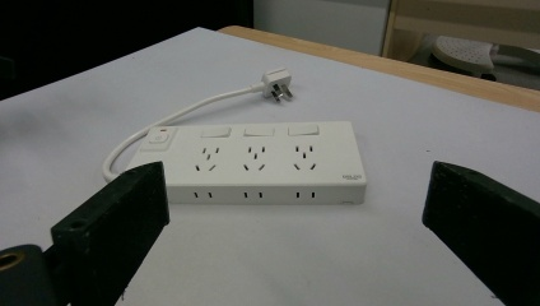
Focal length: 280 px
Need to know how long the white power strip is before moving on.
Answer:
8.2 in
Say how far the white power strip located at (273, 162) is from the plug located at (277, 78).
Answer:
5.7 in
